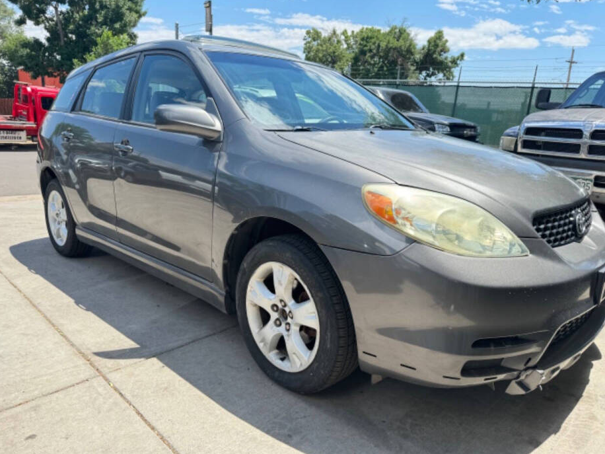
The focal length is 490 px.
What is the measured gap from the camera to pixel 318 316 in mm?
2189

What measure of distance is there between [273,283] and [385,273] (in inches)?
27.2

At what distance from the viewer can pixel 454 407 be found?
2.40 meters

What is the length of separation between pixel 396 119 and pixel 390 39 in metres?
53.8

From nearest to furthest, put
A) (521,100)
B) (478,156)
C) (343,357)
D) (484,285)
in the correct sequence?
(484,285) < (343,357) < (478,156) < (521,100)

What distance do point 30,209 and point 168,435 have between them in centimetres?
542

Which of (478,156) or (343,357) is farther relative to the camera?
(478,156)

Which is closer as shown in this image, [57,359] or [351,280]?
[351,280]

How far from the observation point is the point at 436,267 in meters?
1.84

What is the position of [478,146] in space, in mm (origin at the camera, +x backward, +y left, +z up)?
(-3043, -1086, 497)

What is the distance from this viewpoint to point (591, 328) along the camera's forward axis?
89.2 inches

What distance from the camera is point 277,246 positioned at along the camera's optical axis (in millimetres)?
2332

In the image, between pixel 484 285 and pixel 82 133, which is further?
pixel 82 133

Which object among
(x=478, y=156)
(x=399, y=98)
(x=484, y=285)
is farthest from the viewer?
(x=399, y=98)

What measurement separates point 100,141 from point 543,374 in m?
3.14

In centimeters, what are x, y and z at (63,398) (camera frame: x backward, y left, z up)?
(-235, 114, -82)

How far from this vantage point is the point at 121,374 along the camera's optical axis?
256cm

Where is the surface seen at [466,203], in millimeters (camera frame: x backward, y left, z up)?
(-2004, -667, 94)

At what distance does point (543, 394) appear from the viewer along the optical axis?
8.24 feet

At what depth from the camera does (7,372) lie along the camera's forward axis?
2561mm

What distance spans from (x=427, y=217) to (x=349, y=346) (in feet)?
2.20

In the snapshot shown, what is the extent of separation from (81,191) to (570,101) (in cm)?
544

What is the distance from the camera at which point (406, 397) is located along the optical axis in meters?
2.47
